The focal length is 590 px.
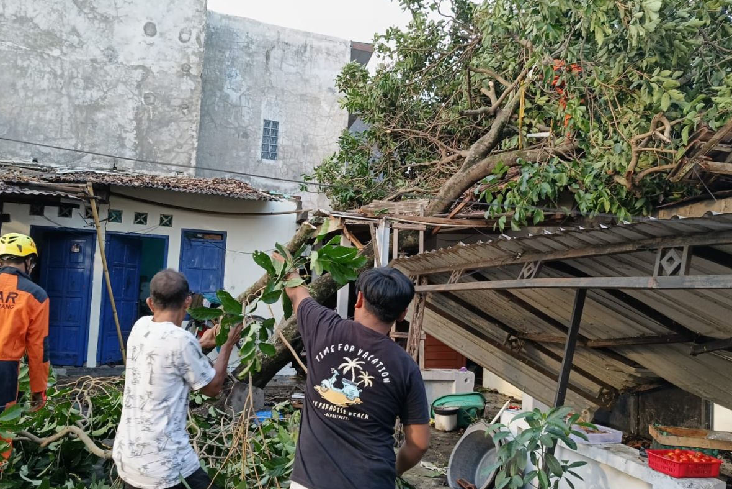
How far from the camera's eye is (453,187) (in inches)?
337

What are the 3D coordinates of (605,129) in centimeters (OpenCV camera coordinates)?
(257, -123, 629)

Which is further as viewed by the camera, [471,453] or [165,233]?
[165,233]

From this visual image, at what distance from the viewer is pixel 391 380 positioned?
7.02ft

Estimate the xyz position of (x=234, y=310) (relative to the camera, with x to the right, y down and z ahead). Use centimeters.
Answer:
(-64, 32, 288)

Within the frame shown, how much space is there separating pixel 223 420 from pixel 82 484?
3.33 ft

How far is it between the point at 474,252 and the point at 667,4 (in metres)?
2.88

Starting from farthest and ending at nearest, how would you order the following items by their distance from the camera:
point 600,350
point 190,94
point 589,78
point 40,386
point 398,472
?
point 190,94, point 589,78, point 600,350, point 40,386, point 398,472

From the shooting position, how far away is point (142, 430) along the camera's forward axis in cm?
258

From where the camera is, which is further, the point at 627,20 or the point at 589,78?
the point at 589,78

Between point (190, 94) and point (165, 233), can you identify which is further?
point (190, 94)

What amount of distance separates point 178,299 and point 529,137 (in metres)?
6.48

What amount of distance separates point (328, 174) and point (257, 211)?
164 centimetres

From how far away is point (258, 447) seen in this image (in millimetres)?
3824

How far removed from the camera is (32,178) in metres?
9.60

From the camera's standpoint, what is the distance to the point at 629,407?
6.06 metres

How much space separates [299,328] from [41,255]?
10233 millimetres

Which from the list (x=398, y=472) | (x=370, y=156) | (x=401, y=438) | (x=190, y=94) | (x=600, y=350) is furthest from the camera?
(x=190, y=94)

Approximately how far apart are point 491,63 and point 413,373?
738 centimetres

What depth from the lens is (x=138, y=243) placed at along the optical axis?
1181 centimetres

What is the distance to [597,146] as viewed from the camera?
6.12 m

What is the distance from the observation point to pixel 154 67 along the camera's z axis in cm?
1338

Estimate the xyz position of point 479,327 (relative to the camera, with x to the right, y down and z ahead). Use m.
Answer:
(1.18, 0.86, 6.12)
